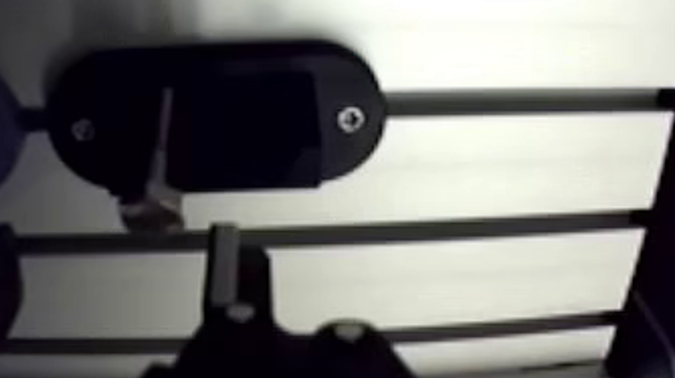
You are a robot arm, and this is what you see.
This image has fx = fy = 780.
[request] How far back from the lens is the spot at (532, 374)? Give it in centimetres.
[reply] roughly 31.7 centimetres
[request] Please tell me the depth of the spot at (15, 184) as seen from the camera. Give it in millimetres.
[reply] roughly 248 millimetres
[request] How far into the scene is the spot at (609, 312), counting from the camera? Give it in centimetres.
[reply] roughly 31.3 centimetres
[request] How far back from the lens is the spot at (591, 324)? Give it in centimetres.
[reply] roughly 31.1 centimetres
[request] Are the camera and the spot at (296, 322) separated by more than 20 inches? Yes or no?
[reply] no
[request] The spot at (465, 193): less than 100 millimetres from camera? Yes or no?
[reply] no
